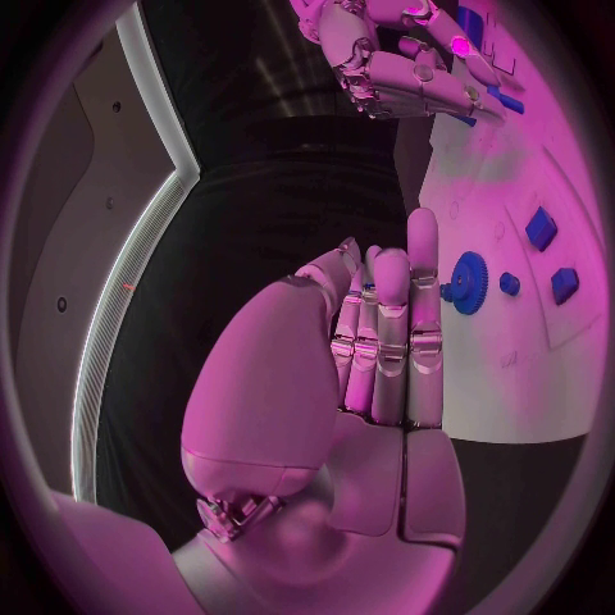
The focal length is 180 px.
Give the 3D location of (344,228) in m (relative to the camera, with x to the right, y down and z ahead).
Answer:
(0.160, -0.292, 0.759)

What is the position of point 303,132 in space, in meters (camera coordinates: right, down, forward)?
(-0.042, -0.943, 0.940)

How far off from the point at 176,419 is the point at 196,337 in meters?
0.359

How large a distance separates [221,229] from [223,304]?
420 millimetres

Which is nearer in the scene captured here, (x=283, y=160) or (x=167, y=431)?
(x=167, y=431)

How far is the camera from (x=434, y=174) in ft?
0.802

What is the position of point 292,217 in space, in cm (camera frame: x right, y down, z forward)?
(-8.4, -36.9, 83.3)

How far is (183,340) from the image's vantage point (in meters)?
0.752

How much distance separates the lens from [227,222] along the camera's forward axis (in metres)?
0.934

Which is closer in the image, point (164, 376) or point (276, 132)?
point (164, 376)

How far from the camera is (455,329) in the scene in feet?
0.618

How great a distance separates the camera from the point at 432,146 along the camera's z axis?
23.4cm

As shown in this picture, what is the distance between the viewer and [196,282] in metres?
0.843

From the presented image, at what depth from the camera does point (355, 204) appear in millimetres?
794

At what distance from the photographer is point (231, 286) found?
2.547ft

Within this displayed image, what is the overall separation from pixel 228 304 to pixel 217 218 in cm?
54.9

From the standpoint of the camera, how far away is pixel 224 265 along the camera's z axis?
2.712 feet

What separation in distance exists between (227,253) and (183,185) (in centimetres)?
108.3

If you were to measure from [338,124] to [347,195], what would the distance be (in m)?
0.441

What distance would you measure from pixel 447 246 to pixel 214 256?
100.2 centimetres
